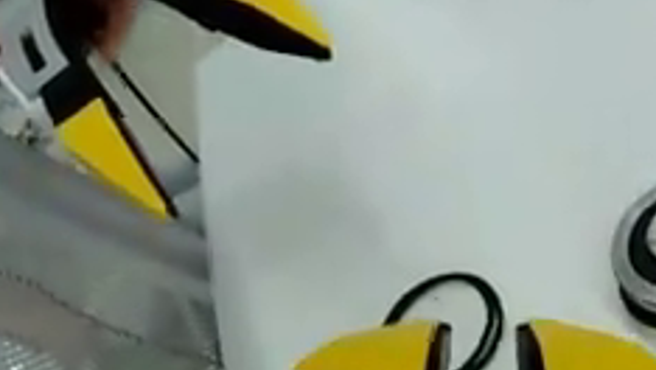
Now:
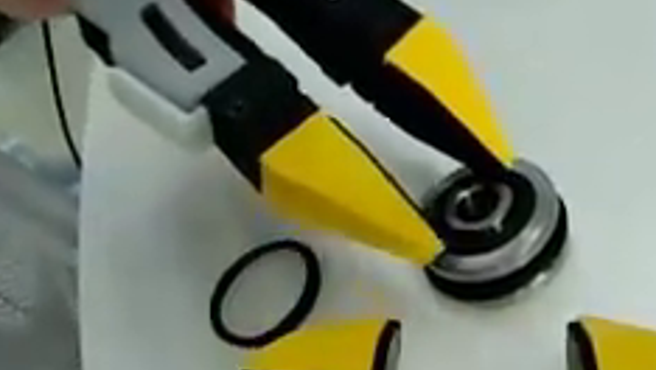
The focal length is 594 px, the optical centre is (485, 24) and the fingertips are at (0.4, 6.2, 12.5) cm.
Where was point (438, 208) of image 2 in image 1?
[633, 242]
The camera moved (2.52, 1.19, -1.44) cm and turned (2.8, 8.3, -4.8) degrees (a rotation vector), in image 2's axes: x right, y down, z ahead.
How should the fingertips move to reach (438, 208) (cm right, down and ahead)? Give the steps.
In image 1: (633, 242)
Lens distortion: too large to triangulate
Estimated depth ≈ 15.8 cm
Right of the camera ≈ -1.3 cm
Down from the camera ≈ 5.1 cm
Offset = (right, down, depth) − fingertips = (-1.3, 5.1, 15.8) − (0.4, 6.2, 12.5) = (-1.7, -1.1, 3.3) cm
Would the fingertips close on that exact spot? no
